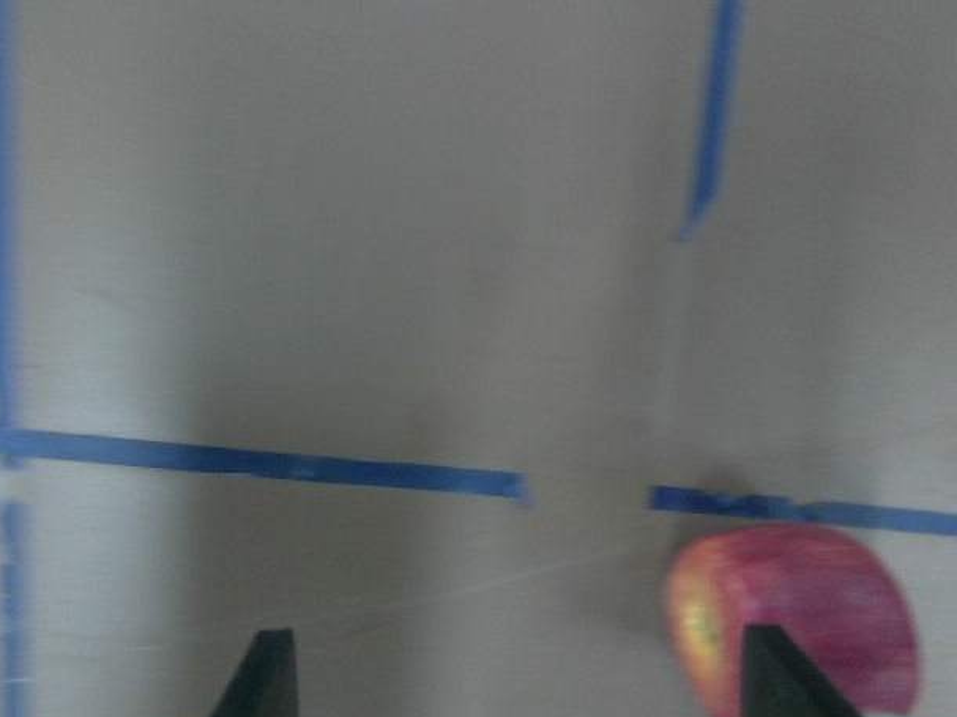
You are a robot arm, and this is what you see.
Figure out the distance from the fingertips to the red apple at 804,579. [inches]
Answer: 6.5 in.
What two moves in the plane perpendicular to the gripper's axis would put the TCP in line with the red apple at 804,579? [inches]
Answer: 4.6 in to the right; 1.2 in down.
